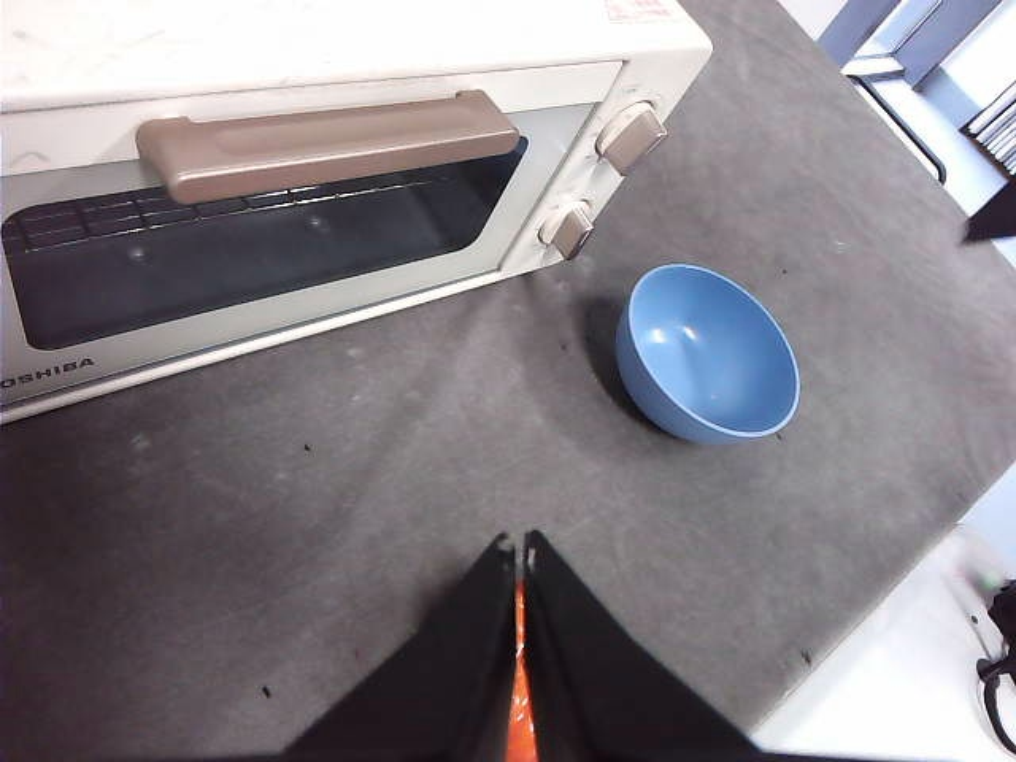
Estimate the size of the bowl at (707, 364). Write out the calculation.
Physical size ≈ 13.1 cm
Edge pixels: (634, 290), (774, 431)
Apparent size = √((774 − 634)² + (431 − 290)²) = 199 px
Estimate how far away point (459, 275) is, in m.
0.452
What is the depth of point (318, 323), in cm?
40.0
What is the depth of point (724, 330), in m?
0.539
